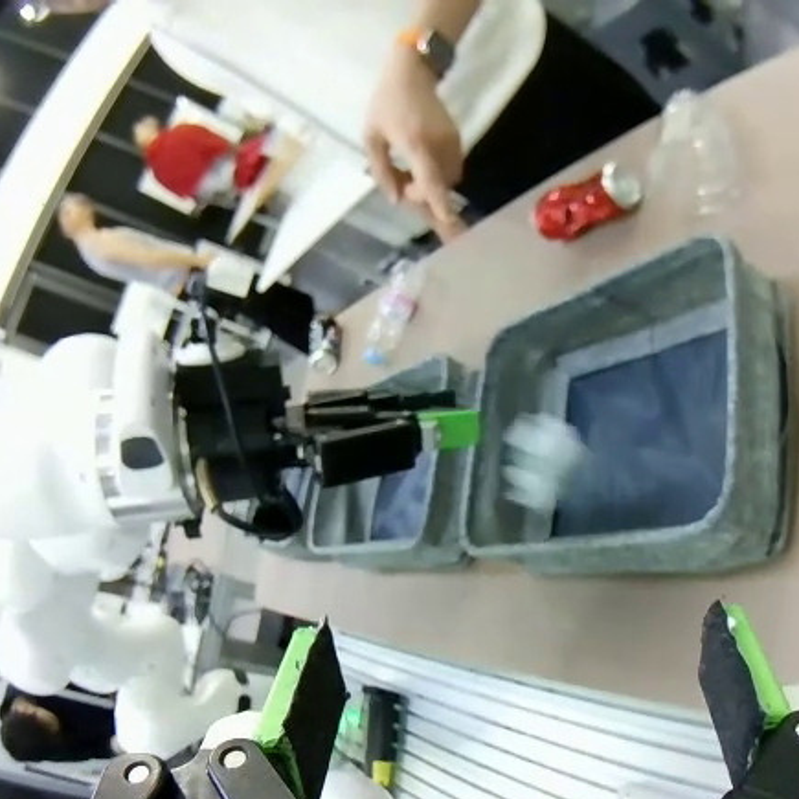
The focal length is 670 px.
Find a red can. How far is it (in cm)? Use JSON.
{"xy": [572, 210], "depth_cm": 69.3}
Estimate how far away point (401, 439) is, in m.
0.381
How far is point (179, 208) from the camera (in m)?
6.078
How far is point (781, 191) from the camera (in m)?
0.508
